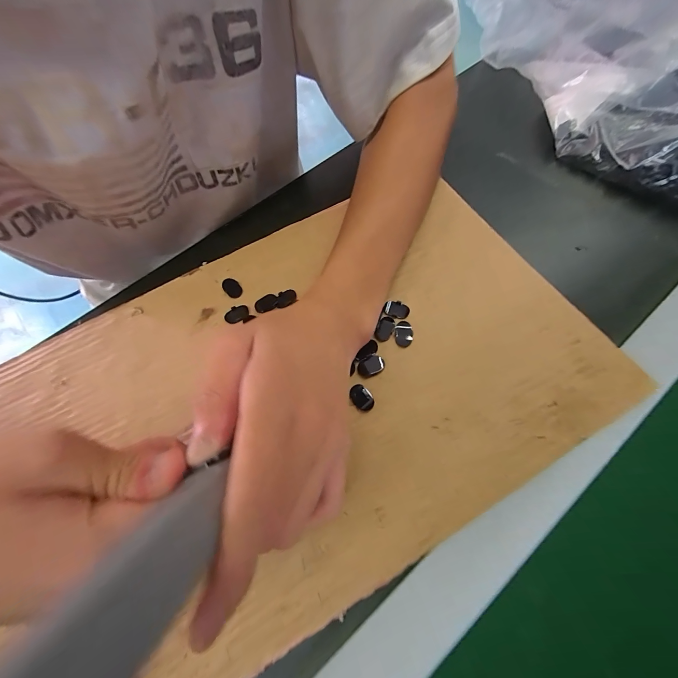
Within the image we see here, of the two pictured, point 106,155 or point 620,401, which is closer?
point 106,155

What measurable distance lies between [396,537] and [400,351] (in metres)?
0.12

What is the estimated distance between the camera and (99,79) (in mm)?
152

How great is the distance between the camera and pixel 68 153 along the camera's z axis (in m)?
0.17

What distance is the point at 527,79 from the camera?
33.0cm

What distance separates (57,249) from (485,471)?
1.149 feet

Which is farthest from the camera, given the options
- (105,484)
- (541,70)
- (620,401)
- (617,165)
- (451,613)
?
(541,70)

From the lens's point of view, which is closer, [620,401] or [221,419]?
[221,419]

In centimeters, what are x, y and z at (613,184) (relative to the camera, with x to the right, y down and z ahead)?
(25.1, -14.1, 27.1)

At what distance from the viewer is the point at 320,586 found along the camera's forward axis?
174 mm

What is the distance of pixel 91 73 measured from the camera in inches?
5.89

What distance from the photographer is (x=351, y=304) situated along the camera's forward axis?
7.56 inches

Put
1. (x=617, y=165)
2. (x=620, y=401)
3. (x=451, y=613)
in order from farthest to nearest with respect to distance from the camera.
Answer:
(x=617, y=165)
(x=620, y=401)
(x=451, y=613)

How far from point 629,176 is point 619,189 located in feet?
0.04

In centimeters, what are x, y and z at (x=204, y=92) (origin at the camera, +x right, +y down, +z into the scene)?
(-9.1, -16.7, 20.0)

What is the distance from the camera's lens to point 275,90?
24.7 centimetres

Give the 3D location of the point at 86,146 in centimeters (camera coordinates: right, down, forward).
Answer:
(-14.4, -11.0, 16.9)

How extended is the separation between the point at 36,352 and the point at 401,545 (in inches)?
12.38

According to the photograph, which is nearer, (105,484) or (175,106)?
(105,484)

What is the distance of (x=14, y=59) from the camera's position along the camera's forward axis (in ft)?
0.45

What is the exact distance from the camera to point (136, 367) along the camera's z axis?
22.7 centimetres

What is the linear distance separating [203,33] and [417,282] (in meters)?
0.22

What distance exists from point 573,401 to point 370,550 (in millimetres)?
167
